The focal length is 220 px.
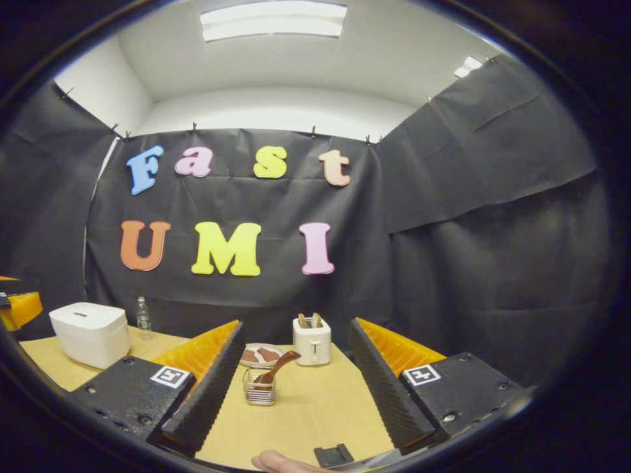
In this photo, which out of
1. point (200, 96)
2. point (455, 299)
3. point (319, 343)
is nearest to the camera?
point (319, 343)

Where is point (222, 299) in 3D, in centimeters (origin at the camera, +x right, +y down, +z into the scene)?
(-44.6, 35.2, 91.9)

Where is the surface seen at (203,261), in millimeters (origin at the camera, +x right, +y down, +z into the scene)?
(-560, 140, 954)

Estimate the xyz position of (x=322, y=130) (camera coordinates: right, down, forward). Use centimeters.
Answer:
(6.8, -85.1, 133.1)

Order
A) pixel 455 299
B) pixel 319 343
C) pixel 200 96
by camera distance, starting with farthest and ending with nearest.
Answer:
pixel 200 96, pixel 455 299, pixel 319 343

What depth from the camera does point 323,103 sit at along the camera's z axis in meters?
1.853

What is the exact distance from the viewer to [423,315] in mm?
866

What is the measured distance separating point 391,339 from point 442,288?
0.877m

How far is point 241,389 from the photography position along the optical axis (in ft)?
1.353

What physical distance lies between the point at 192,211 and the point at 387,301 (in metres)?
1.214

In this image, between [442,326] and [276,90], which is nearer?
[442,326]

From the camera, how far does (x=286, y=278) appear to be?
1.022m

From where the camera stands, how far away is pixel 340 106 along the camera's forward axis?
72.96 inches

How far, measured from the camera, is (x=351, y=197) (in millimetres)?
1202

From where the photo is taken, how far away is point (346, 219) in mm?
1164

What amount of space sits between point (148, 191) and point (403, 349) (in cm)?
134.3

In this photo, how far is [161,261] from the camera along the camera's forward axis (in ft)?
2.866

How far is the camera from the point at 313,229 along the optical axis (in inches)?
43.95

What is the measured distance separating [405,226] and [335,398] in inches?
37.99

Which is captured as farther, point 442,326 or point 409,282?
point 409,282

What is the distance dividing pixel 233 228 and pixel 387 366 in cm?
107.2

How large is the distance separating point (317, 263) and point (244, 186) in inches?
24.43

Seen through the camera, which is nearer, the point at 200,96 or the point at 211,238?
the point at 211,238
